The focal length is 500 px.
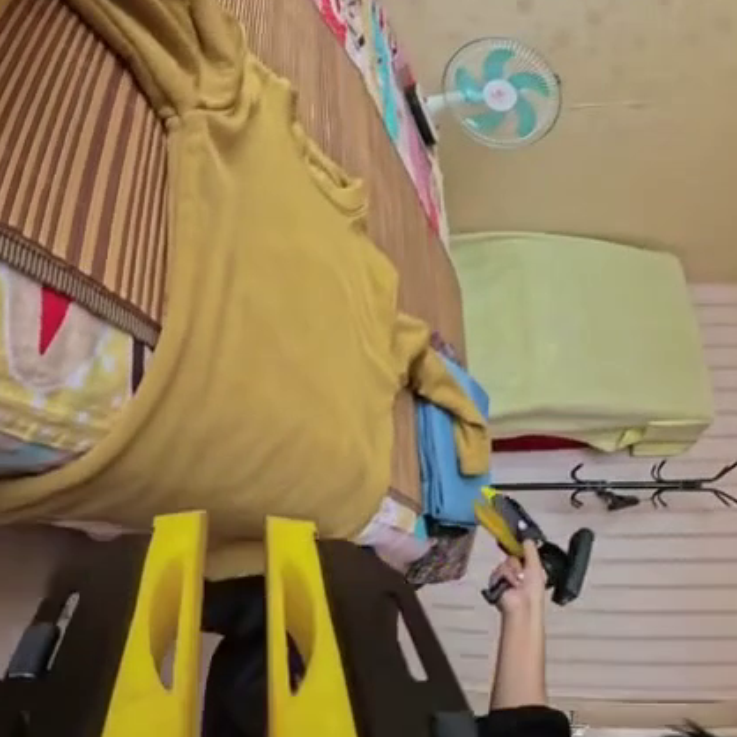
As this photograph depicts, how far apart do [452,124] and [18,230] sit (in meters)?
2.21

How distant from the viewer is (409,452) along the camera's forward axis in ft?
3.28

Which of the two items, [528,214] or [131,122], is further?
[528,214]

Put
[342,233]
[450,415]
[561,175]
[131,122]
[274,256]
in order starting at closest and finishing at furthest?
[131,122] → [274,256] → [342,233] → [450,415] → [561,175]

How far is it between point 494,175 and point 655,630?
2665 millimetres

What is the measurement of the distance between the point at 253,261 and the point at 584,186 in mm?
2657

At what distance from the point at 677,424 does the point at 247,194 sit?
2.85 m

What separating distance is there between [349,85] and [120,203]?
0.95 m

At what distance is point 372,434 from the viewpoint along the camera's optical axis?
72.8cm

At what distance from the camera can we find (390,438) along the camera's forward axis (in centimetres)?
82.3

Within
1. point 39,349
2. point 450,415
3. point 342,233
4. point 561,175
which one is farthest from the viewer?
point 561,175

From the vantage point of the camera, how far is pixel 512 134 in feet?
6.31

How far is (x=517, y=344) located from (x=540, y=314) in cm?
22.7

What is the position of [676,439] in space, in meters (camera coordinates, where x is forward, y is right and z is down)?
(2.754, 1.839, 0.287)

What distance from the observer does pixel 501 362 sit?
2.76 metres

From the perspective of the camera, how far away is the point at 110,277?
11.12 inches

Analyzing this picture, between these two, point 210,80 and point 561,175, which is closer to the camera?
point 210,80

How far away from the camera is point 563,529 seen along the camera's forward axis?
2815mm

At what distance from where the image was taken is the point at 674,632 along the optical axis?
2517 millimetres

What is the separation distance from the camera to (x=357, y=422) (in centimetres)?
67.2

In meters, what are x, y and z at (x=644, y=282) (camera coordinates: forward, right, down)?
(2.836, 1.617, -0.582)

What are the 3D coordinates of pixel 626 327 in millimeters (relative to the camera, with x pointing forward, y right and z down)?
(2747, 1449, -305)

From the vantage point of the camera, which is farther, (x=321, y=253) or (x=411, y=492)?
(x=411, y=492)
